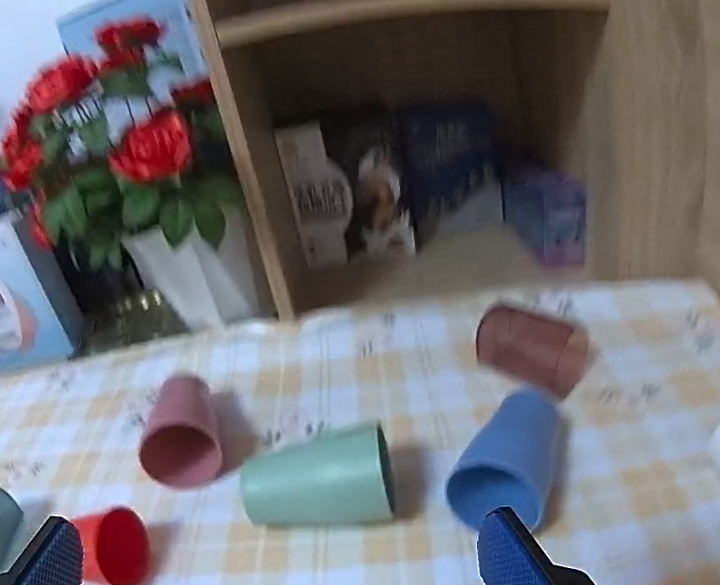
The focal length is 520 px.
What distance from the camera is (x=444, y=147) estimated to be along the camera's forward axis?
80.6 cm

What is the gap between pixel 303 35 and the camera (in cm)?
77.7

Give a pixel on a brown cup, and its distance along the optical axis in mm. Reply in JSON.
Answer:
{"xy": [530, 339], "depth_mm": 449}

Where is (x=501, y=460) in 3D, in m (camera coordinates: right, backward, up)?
(0.092, -0.311, -0.102)

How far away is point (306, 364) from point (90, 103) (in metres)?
0.352

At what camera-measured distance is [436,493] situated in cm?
38.1

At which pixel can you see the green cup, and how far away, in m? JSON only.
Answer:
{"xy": [318, 477], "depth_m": 0.337}

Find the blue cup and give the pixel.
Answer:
[506,470]

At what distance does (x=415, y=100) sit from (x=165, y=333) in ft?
1.793

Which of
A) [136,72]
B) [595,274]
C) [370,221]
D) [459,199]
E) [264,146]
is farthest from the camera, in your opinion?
[459,199]

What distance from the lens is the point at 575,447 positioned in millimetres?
400

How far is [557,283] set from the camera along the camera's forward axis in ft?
2.243

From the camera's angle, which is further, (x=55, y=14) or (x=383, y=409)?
(x=55, y=14)

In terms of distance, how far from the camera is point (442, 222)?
862mm

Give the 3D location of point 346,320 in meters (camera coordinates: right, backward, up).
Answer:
(-0.015, -0.598, -0.032)

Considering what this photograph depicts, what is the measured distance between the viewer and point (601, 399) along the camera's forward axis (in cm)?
44.4

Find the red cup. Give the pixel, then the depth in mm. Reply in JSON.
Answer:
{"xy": [113, 547], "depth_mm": 319}

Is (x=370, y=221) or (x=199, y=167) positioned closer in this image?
(x=199, y=167)

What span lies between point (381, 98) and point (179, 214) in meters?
0.473

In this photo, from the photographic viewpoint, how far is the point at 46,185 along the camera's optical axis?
45.8 centimetres

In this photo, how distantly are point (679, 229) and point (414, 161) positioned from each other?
0.412 m
